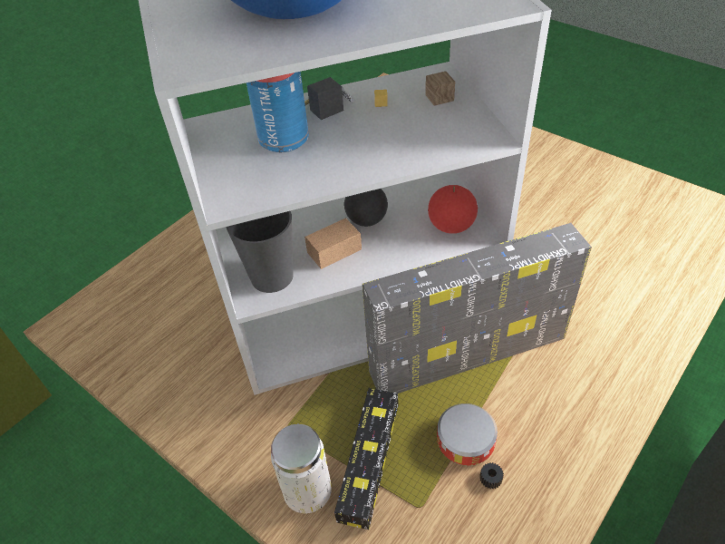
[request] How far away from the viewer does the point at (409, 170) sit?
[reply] Somewhere near 0.794 m.
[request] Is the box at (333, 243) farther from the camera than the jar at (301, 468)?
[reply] Yes
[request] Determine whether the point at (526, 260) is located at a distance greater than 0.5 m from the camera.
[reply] Yes
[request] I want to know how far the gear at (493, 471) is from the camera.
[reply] About 0.891 m from the camera.
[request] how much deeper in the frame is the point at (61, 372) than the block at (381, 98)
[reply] 1.296 m more distance.
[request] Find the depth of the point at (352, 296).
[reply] The depth is 1.123 m.
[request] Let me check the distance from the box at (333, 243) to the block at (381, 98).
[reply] Roughly 0.213 m.
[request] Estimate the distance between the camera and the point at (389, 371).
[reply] The depth is 0.942 m.
